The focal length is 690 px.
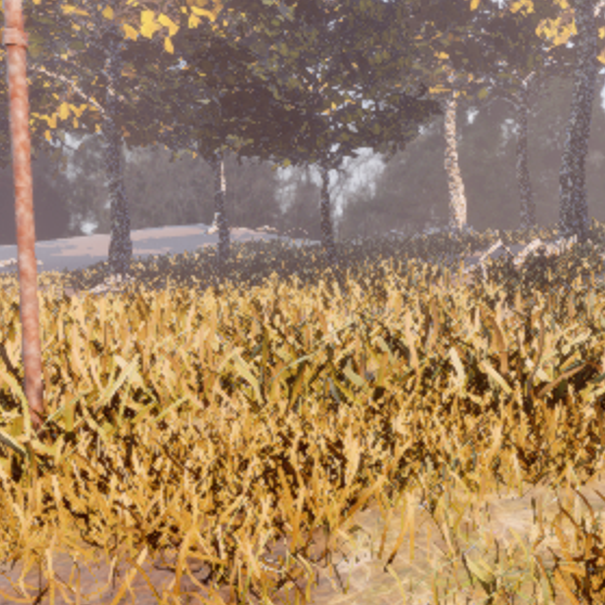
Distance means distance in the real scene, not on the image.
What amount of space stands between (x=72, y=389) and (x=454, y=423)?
147 inches

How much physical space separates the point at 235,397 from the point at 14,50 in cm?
459

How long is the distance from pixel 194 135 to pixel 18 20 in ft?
149

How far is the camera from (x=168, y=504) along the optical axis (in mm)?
4853

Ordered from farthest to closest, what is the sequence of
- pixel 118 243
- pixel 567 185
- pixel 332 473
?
pixel 118 243
pixel 567 185
pixel 332 473

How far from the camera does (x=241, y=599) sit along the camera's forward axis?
3.94m

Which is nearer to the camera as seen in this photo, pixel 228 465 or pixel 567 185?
pixel 228 465

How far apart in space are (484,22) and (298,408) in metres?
43.1

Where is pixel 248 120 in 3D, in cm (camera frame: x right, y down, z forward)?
(-275, -982, 3843)

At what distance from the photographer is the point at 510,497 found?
4.87m

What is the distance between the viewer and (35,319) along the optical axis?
6.79 meters

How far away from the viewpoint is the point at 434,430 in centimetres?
608

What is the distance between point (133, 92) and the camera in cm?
5189

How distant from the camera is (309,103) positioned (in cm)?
4032

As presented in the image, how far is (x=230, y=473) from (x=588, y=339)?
23.3 feet

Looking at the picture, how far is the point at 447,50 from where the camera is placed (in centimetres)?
4589

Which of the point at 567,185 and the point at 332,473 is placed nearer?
the point at 332,473

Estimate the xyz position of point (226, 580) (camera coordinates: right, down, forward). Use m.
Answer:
(-0.43, 1.66, 4.12)

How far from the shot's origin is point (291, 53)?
37.0 metres

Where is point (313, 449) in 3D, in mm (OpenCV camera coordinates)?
(109, 1172, 5442)

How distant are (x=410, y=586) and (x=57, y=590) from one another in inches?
87.5

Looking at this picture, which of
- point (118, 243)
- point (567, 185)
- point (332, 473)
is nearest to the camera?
point (332, 473)
